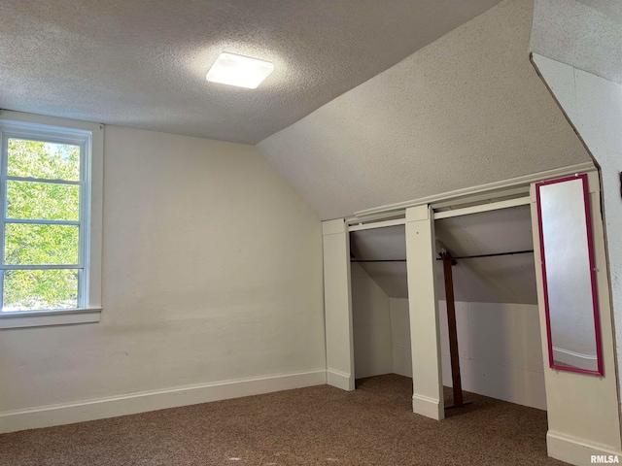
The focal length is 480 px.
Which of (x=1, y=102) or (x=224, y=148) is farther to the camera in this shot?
(x=224, y=148)

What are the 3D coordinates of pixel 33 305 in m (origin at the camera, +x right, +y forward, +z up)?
(-2.27, 3.88, -0.59)

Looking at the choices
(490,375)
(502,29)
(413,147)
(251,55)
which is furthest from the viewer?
(490,375)

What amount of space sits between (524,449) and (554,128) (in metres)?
2.04

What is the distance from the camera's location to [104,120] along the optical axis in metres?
4.08

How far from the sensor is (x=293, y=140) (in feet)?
14.5

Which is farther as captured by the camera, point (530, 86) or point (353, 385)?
point (353, 385)

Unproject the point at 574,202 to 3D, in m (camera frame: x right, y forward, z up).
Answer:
(1.58, 2.84, 0.18)

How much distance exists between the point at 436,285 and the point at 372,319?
1.65m

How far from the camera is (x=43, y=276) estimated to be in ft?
12.9

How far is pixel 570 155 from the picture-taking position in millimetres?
2807

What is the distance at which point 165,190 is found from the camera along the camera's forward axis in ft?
14.5

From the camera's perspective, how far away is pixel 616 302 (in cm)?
272

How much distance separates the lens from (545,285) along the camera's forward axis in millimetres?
3010

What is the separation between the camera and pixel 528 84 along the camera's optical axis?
2646 mm

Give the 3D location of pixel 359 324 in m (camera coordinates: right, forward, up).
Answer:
(0.54, 5.31, -1.03)

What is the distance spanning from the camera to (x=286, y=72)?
3.16 m

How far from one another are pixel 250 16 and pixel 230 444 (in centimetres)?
276

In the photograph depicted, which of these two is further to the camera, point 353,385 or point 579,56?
point 353,385

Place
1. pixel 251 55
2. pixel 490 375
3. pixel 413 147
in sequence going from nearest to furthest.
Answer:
pixel 251 55, pixel 413 147, pixel 490 375

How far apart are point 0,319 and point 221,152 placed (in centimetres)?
234

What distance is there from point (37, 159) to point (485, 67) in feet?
11.7

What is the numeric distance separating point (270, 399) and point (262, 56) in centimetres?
307
